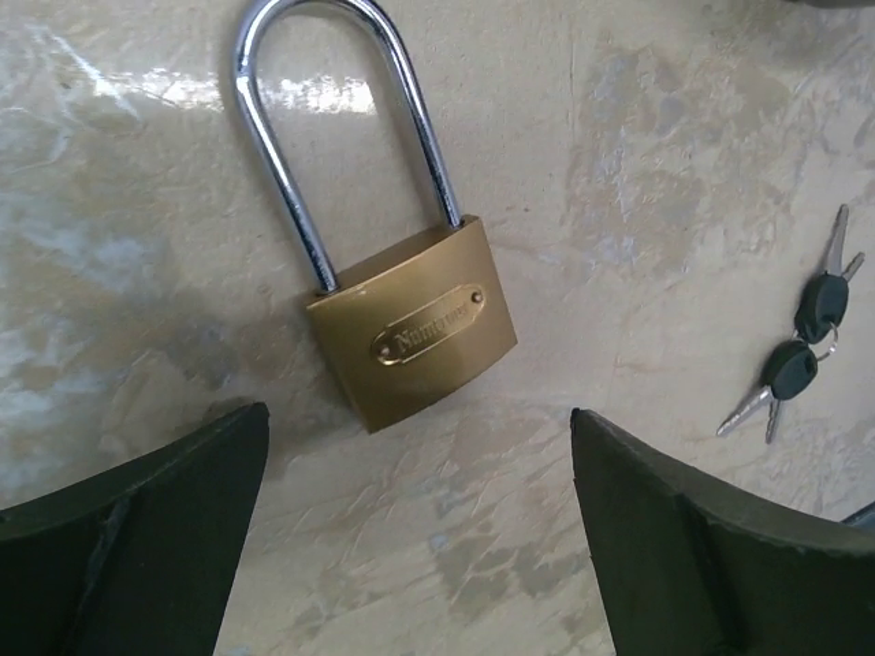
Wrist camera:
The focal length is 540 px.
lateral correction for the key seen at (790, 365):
right
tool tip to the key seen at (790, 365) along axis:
86 mm
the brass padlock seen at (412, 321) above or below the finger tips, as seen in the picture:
above
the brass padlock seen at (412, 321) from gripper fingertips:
28 mm
